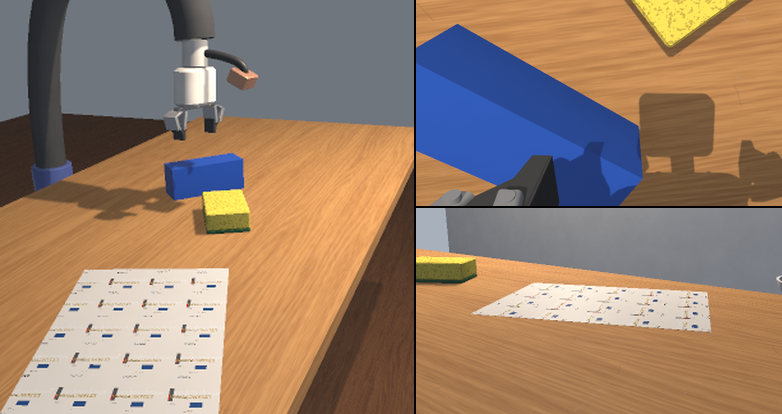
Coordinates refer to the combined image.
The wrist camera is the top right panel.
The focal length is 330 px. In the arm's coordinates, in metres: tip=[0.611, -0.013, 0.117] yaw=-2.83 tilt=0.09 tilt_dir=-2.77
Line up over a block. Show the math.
Block: at (514, 121)
Going straight down, the gripper lands at: (652, 49)
Gap right in the image ~ -0.082 m
Gap up in the image ~ -0.019 m
Image right, in the arm's axes = (cos(yaw), sin(yaw)) = (cos(-2.83), sin(-2.83)) = (-0.952, -0.307)
Image up, in the arm's axes = (-sin(yaw), cos(yaw)) = (0.307, -0.952)
Move = gap right * image right + gap up * image up = -0.082 * (-0.952, -0.307) + (-0.019) * (0.307, -0.952) = (0.072, 0.043) m
Target = tip + move = (0.611, -0.013) + (0.072, 0.043) = (0.683, 0.030) m
Distance to move = sqrt(0.072**2 + 0.043**2) = 0.084 m
Lined up to begin with (within 0.02 m)? 0.084 >= 0.02, so no
